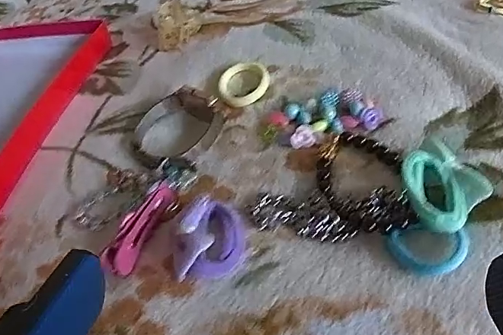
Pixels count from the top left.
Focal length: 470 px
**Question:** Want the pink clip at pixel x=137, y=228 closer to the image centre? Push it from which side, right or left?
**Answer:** left

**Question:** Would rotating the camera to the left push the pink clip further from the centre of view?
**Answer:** no

